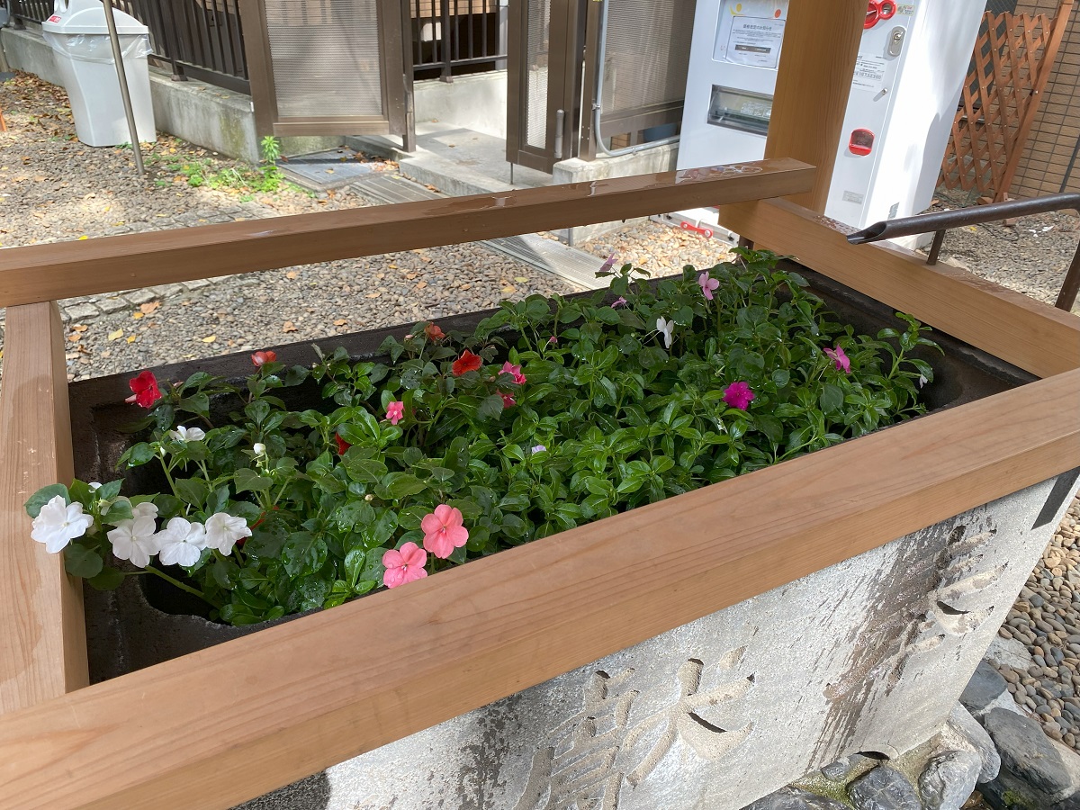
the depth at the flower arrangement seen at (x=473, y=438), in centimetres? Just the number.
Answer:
111.2
